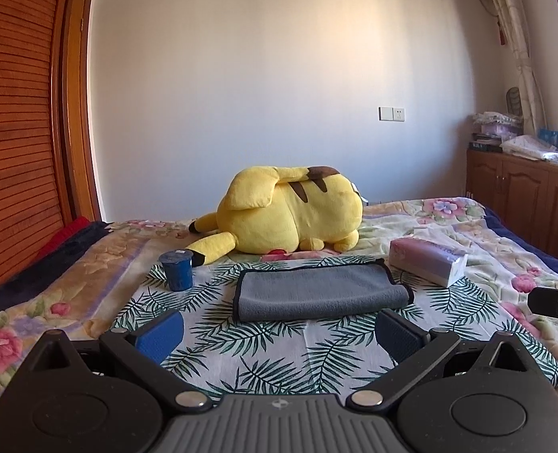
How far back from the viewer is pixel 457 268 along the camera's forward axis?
1.654 ft

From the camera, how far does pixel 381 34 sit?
4.963ft

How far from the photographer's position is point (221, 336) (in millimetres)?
408

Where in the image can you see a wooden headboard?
(3, 125)

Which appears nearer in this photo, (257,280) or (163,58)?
(257,280)

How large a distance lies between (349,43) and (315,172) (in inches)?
50.64

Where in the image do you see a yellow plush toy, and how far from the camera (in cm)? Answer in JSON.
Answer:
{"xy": [286, 215], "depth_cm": 75.1}

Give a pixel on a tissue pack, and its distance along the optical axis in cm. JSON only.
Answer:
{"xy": [427, 262], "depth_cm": 53.3}

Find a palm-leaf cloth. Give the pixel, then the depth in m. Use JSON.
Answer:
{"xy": [262, 349], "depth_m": 0.382}

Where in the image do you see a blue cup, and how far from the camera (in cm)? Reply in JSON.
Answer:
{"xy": [177, 271], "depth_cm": 53.5}

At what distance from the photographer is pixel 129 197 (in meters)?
1.783

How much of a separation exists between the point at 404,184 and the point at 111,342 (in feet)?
6.376

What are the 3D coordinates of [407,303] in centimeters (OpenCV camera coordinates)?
(21.2, 12.5, 44.6)

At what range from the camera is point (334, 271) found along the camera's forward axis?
1.923 ft

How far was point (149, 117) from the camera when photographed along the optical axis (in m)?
1.633

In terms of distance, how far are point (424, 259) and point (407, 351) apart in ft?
1.639

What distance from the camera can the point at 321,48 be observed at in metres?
1.550

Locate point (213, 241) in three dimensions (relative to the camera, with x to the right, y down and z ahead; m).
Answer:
(-0.156, 0.035, 0.698)

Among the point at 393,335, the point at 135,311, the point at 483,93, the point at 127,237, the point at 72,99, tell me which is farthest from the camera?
the point at 483,93

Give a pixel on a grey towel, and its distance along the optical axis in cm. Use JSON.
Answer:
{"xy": [320, 291], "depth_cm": 51.2}

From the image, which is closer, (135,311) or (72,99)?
(135,311)

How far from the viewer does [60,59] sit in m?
0.646

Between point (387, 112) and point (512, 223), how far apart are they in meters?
1.009
